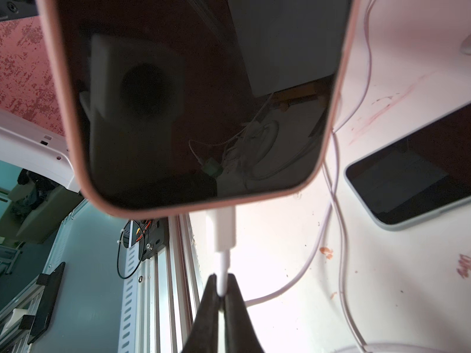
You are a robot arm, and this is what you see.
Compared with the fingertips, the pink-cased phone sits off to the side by 0.033 metres to the left.
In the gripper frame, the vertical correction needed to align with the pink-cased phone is 0.093 metres up.
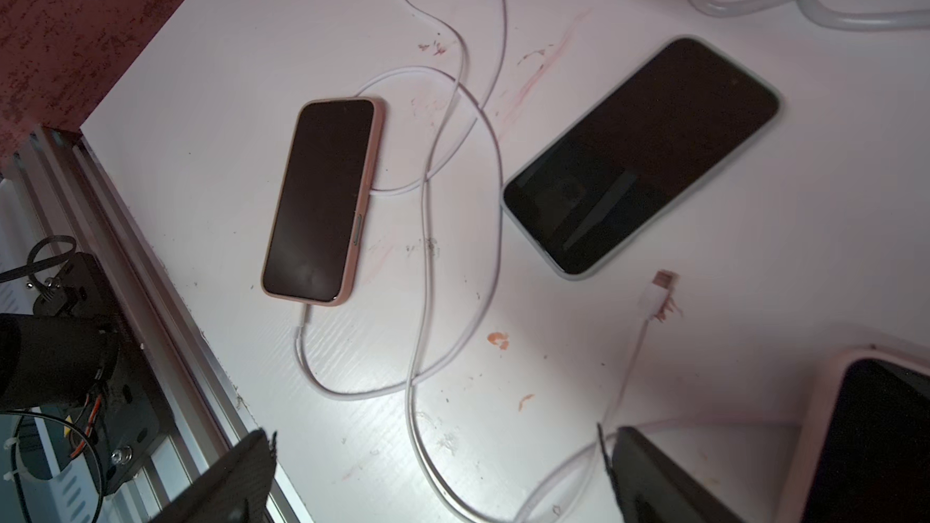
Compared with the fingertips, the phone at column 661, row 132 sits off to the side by 0.130 metres to the right.
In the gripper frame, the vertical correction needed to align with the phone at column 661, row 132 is 0.051 metres up.
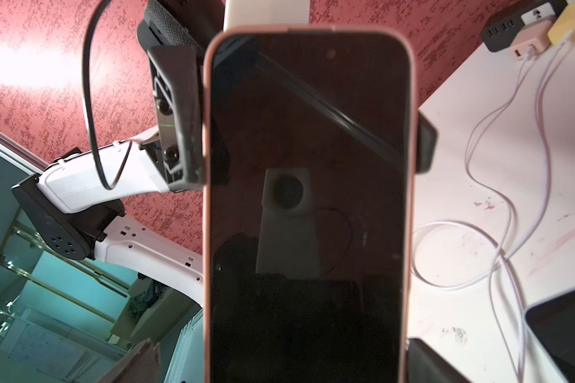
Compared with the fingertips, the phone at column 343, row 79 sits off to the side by 0.021 metres to the right.
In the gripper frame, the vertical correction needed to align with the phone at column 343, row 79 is 0.085 metres up.
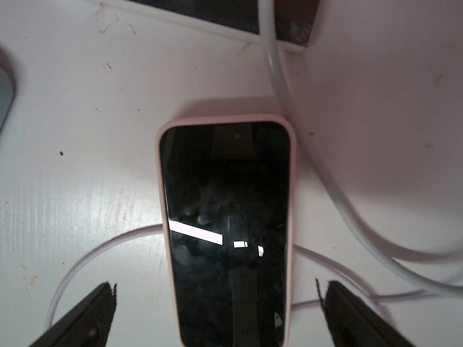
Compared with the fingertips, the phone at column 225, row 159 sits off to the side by 0.004 metres to the right.
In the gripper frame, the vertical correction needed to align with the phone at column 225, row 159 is 0.038 metres up.
